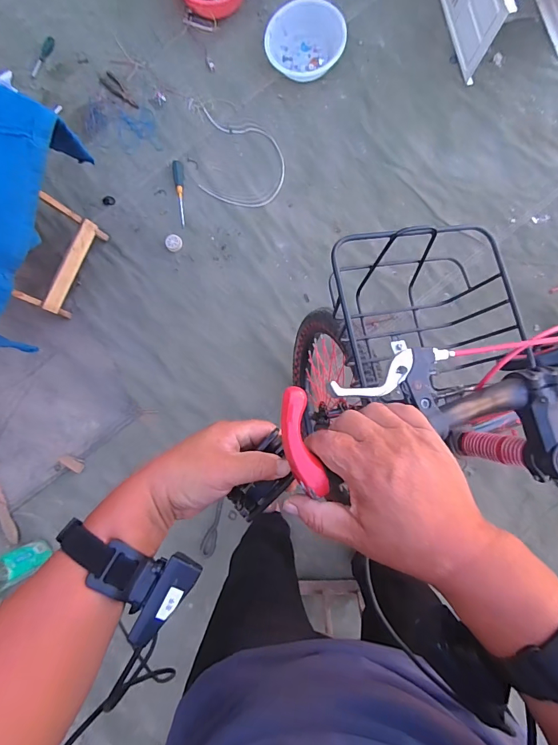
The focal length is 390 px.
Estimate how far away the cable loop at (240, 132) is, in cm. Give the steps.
Edges: (200, 105), (272, 202)
Physical size across the view ≈ 37.6 cm
Size in the image = √((272 − 200)² + (202 − 105)²) = 121 px
Distance = focal length × physical size / size in the image = 390 × 37.6 / 121 = 121.2 cm
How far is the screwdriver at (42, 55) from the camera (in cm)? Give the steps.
Edges: (52, 37), (32, 78)
Physical size across the view ≈ 14.4 cm
Size in the image = √((52 − 32)² + (78 − 37)²) = 46 px
Distance = focal length × physical size / size in the image = 390 × 14.4 / 46 = 122.1 cm
